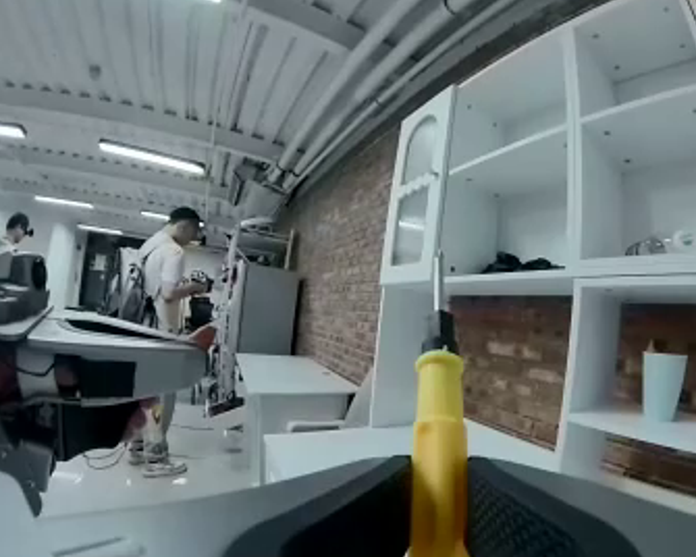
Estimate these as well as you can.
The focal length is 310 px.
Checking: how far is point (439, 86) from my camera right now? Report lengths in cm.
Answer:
160.5cm
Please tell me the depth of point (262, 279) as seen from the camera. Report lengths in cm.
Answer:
303.7cm
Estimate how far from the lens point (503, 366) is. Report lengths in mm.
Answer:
891mm
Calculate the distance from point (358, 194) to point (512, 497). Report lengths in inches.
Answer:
92.2in
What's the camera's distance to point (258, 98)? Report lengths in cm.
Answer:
284.4cm
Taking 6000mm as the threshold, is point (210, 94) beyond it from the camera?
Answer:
no
